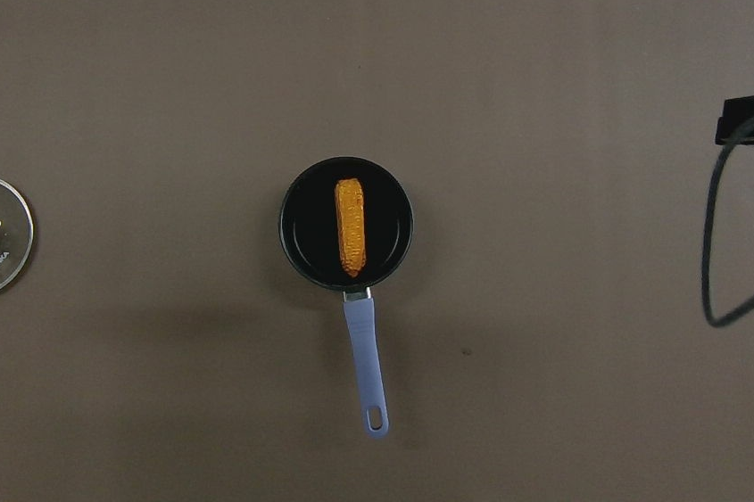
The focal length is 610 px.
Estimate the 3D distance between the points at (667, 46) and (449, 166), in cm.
37.8
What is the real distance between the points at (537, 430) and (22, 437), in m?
0.70
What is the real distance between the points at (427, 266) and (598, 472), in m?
0.36
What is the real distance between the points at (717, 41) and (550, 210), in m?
0.37
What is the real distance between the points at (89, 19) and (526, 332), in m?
0.78
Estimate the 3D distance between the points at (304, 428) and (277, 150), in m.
0.39
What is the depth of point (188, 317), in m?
0.85
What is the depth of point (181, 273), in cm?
85.9
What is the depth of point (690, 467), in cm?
83.1
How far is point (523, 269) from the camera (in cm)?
86.6
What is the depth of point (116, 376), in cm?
83.9
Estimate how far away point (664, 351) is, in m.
0.85
